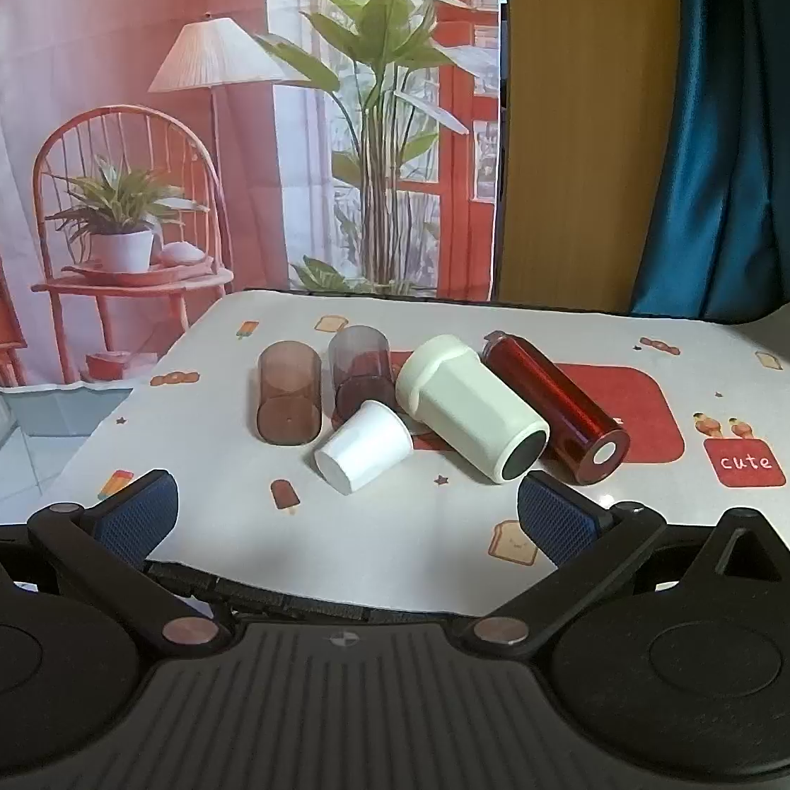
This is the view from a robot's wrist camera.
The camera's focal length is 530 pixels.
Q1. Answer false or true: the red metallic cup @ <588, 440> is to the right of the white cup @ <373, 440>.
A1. True

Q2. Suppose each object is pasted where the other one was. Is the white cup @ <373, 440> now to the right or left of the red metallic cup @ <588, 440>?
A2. Right

